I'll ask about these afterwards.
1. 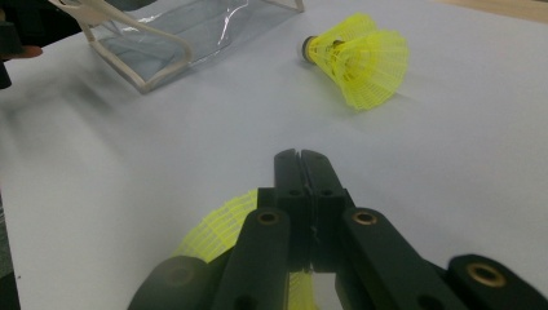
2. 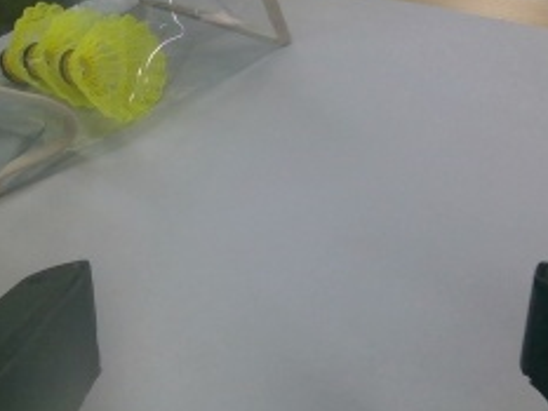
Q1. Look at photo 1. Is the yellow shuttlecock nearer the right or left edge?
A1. right

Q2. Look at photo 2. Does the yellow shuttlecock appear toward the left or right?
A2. left

